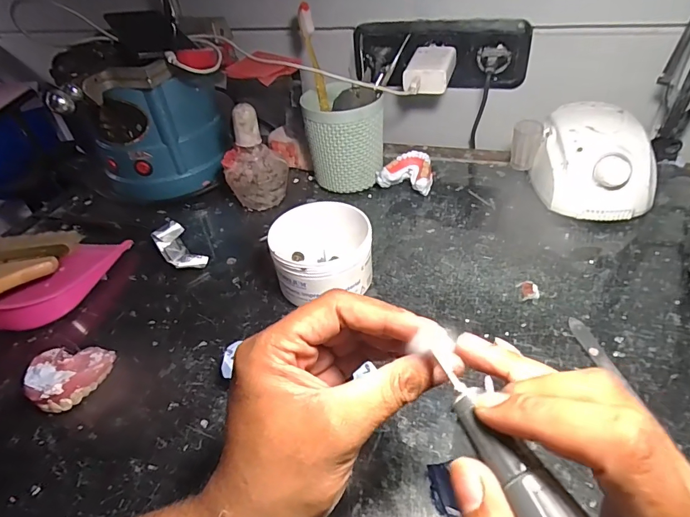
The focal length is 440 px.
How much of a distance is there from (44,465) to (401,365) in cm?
28.0

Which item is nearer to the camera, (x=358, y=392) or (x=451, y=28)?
(x=358, y=392)

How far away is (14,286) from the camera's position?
16.56 inches

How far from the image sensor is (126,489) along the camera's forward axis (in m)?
0.291

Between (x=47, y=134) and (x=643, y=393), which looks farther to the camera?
(x=47, y=134)

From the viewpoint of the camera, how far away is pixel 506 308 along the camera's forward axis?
0.384m

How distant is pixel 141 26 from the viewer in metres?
0.542

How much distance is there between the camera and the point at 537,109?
56.6 centimetres

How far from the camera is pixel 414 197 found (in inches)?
20.96

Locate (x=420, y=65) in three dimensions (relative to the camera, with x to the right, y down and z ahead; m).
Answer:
(0.089, -0.229, 0.518)

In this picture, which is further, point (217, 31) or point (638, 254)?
point (217, 31)

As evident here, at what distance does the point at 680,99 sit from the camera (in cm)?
45.6

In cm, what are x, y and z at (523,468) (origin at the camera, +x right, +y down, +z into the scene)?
(6.1, 7.2, 14.9)

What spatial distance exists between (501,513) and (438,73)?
1.553 ft

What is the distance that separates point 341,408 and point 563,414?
3.53 inches

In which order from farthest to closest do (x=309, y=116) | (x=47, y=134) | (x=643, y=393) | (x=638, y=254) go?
1. (x=47, y=134)
2. (x=309, y=116)
3. (x=638, y=254)
4. (x=643, y=393)

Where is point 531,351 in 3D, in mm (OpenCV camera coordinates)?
(148, 74, 347)

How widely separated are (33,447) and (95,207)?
1.122ft

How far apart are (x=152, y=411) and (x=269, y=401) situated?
0.187 meters

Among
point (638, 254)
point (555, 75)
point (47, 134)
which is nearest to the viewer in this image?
point (638, 254)

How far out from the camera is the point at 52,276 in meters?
0.457

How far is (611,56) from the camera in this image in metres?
0.516

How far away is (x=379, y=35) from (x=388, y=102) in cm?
8.7
